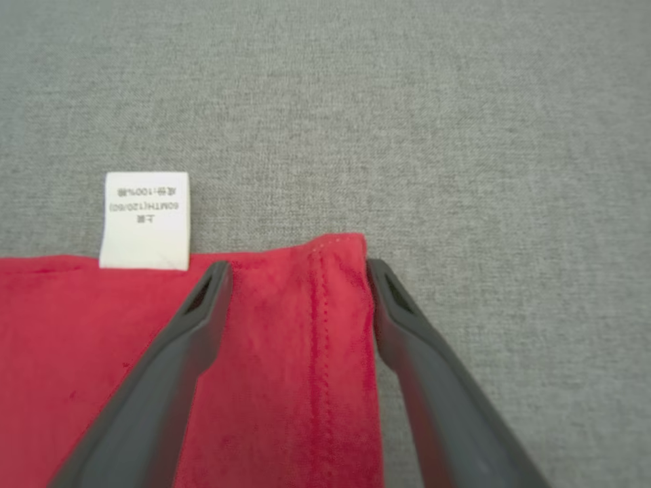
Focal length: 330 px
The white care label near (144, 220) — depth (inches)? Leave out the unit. 3.9
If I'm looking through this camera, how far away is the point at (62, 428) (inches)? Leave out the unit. 3.3
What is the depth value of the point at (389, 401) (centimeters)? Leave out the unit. 10.0
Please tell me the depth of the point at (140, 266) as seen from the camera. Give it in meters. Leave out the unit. 0.099
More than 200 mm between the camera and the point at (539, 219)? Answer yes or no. No
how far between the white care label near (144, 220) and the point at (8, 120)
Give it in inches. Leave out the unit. 3.4
